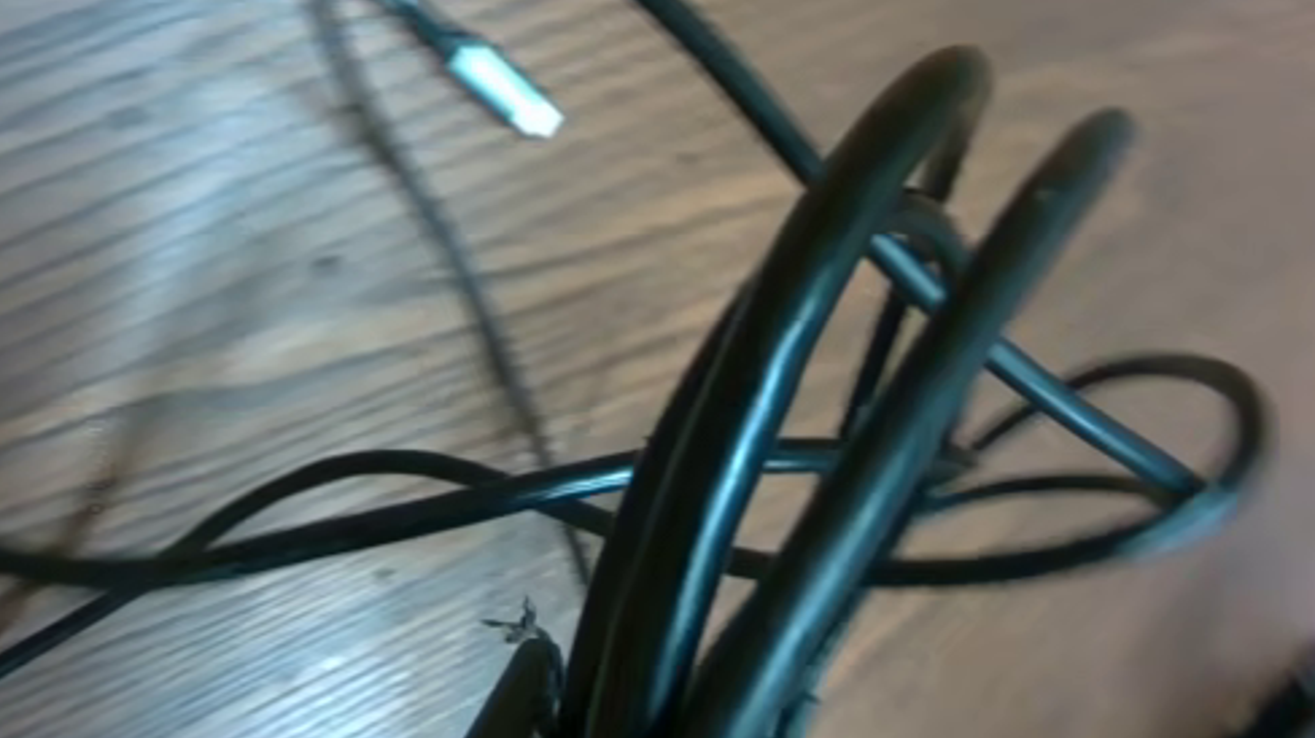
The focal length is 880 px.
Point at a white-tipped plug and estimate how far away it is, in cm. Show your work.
Pixel: (478, 65)
Edges: (455, 46), (553, 132)
Span in the image = √((553 − 455)² + (132 − 46)²) = 130 px
True span ≈ 3.2 cm
Depth = focal length × true span / span in the image = 880 × 3.2 / 130 = 21.7 cm
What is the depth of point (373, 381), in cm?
21.5
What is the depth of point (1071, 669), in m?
0.383
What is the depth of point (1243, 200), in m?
0.397
